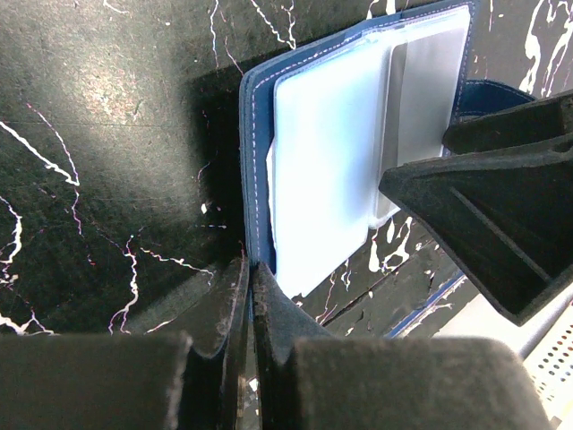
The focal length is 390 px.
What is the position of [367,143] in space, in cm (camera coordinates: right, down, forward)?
(3.4, -3.0, 16.7)

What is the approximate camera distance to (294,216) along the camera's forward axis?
0.146 m

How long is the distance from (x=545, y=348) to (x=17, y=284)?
2.643 ft

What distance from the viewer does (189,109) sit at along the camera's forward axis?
125mm

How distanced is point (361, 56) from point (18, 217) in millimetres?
124

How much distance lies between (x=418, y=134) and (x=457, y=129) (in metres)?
0.029

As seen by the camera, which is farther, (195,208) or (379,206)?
(379,206)

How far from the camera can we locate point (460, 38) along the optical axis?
0.189 metres

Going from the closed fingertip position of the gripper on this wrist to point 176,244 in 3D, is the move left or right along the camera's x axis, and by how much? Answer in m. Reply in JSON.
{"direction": "left", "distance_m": 0.027}

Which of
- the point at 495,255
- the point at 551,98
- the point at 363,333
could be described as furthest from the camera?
the point at 363,333

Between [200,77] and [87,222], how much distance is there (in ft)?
0.193

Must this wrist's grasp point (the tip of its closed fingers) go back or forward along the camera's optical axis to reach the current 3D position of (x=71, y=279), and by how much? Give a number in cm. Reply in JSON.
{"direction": "back", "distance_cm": 2.7}

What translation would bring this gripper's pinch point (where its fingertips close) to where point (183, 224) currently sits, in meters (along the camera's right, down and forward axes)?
(-0.024, -0.016, -0.008)

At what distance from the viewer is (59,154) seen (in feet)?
0.343

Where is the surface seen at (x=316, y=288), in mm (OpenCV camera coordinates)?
(16, 40, 213)

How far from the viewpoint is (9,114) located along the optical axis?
0.093 metres

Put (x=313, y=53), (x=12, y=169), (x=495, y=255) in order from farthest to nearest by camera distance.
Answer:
(x=495, y=255)
(x=313, y=53)
(x=12, y=169)

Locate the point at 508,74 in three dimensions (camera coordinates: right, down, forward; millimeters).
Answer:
(138, -87, 252)

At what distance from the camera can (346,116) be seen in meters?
0.148

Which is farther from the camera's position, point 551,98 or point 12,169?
point 551,98

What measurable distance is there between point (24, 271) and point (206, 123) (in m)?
0.074

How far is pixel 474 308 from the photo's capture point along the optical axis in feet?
1.328

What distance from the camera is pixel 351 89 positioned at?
0.144 metres

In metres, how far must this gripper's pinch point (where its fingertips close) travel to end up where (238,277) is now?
0.029

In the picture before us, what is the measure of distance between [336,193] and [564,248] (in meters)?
0.080

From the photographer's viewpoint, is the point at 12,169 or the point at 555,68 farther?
the point at 555,68

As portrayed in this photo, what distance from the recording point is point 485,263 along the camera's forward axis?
158 mm
